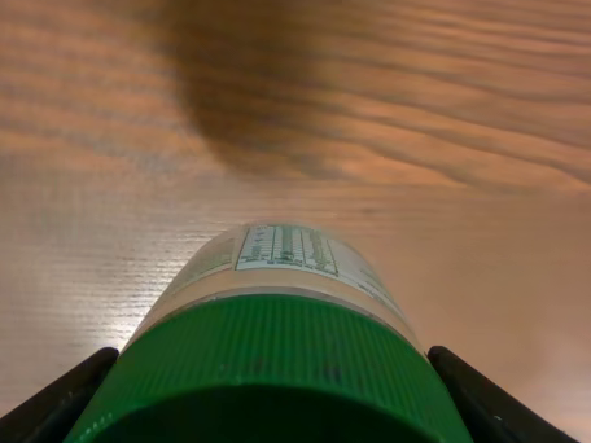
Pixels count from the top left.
- Please tell me whether the spot at pixel (52, 408) or the spot at pixel (171, 202) is farther from the camera.
= spot at pixel (171, 202)
- Answer this for the image: the spot at pixel (371, 26) closer to the camera than the spot at pixel (473, 231)?
= yes
- Work out how far the spot at pixel (131, 318) is from the camera's viewpoint. Answer in mm. Just the number.
= 219
- Calculate the distance from the spot at pixel (52, 408) to the spot at pixel (371, 26). Answer in mm. Just the number.
= 209
- what is distance of the spot at pixel (154, 183) to the camera
Answer in mm. Just the number.
= 205
- Please estimate how far the spot at pixel (171, 202) lies from the spot at pixel (131, 318). Answer in mm. Just the number.
= 67
